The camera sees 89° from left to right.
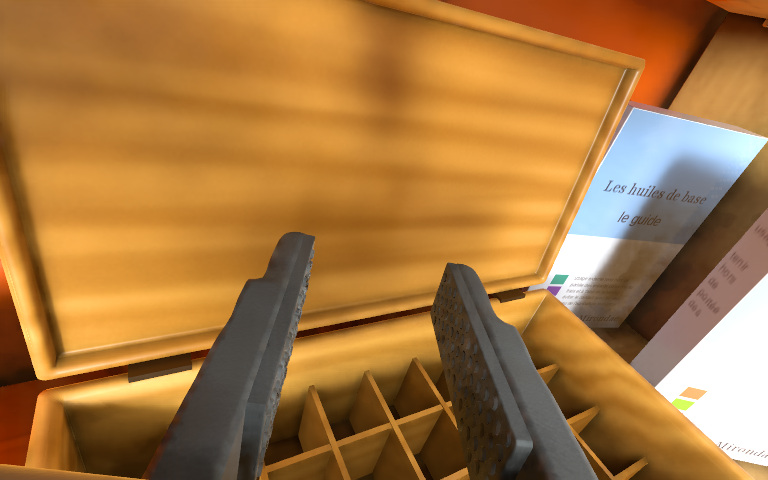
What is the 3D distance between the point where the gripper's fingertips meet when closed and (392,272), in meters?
0.083

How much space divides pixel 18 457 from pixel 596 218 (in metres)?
0.419

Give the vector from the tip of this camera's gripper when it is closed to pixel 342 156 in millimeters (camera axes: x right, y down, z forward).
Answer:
(-15, -45, 30)

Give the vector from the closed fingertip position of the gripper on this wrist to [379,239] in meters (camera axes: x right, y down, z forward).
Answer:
(0.001, -0.008, 0.065)

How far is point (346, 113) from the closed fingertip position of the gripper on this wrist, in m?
0.066

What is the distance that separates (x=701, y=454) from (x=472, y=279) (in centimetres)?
19.9

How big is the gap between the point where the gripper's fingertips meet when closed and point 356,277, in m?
0.073

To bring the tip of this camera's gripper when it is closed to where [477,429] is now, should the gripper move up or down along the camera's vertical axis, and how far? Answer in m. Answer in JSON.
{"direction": "down", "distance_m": 0.034}

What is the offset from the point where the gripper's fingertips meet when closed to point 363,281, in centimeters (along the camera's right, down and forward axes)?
(-0.8, 1.5, 7.5)

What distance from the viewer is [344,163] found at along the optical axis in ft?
0.585

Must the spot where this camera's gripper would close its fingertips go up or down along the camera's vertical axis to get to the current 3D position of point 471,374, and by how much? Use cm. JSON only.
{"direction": "down", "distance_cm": 2.5}

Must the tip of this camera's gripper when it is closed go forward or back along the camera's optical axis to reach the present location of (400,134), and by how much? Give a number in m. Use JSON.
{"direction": "forward", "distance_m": 0.038}

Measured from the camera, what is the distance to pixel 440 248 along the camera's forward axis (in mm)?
238

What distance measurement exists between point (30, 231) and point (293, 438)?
183 millimetres

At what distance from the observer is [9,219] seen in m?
0.124

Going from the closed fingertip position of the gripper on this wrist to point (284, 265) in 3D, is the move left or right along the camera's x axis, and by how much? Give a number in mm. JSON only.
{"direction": "left", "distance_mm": 24}

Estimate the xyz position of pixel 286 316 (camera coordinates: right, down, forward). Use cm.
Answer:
(-2.2, 1.7, 8.8)

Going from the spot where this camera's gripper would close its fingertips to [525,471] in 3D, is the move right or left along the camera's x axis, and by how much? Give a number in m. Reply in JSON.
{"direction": "right", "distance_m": 0.029}

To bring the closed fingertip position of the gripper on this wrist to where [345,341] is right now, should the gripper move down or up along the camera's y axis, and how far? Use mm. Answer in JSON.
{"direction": "down", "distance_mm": 47}

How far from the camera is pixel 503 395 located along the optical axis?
0.269 ft
